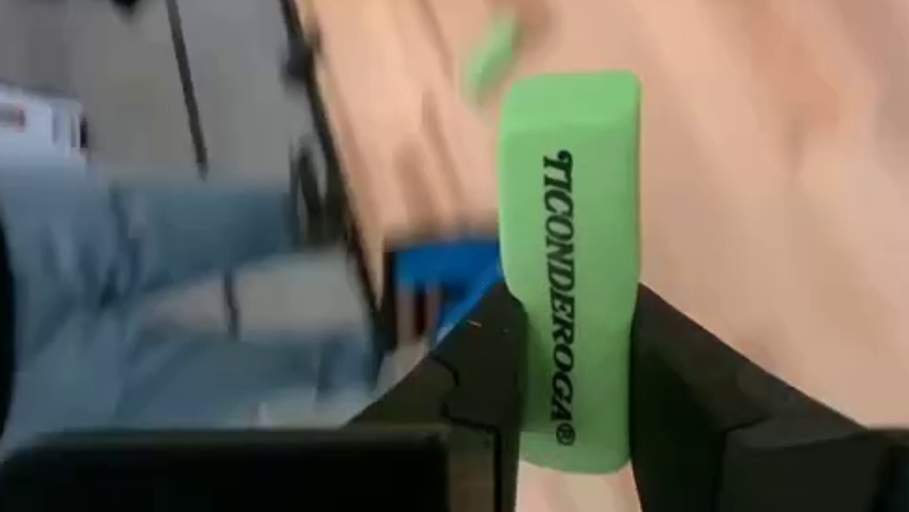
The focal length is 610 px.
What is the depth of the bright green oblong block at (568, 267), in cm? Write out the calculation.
Actual span ≈ 6.2 cm
Opposite edges: (568, 73), (568, 471)
Span in pixels = 471 − 73 = 398 px
Depth = focal length × actual span ÷ span in pixels = 610 × 6.2 ÷ 398 = 9.5 cm
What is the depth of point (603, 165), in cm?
8.5
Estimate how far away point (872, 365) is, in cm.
29.2
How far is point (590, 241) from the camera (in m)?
0.088
